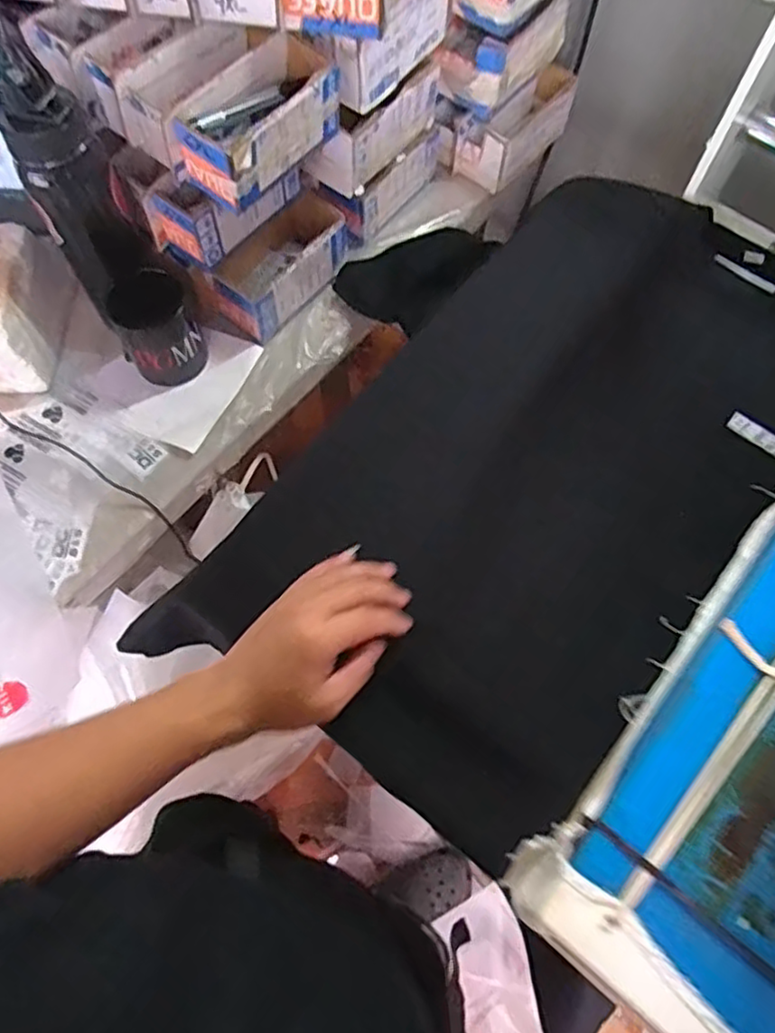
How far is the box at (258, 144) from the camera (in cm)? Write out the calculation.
Edge pixels: (192, 183), (333, 65)
Real size ≈ 17.1 cm
Apparent size = √((333 − 192)² + (183 − 65)²) = 184 px
Focal length ≈ 660 px
Distance from the camera = focal length × real size / apparent size = 660 × 17.1 / 184 = 61.3 cm
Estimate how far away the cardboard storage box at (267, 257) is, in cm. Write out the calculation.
Edge pixels: (223, 318), (339, 211)
Real size ≈ 18.0 cm
Apparent size = √((339 − 223)² + (318 − 211)²) = 158 px
Distance from the camera = focal length × real size / apparent size = 660 × 18.0 / 158 = 75.2 cm
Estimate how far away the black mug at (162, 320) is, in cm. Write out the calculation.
Edge pixels: (134, 274), (183, 385)
Real size ≈ 12.8 cm
Apparent size = √((183 − 134)² + (385 − 274)²) = 121 px
Distance from the camera = focal length × real size / apparent size = 660 × 12.8 / 121 = 69.8 cm
